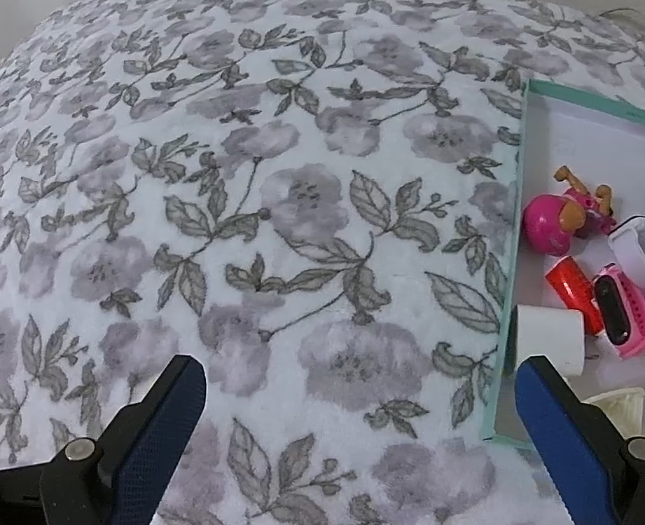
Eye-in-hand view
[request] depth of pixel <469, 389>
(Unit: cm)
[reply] Depth: 23.8 cm.
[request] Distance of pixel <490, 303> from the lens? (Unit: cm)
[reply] Estimated at 26.3 cm.
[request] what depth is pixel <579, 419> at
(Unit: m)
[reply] Roughly 0.074 m from the viewpoint.
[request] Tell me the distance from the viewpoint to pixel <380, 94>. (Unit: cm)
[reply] 36.6 cm from the camera.
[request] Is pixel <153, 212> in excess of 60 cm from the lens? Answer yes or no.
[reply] no
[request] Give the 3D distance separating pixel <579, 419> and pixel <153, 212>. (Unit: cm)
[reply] The distance is about 33.2 cm.
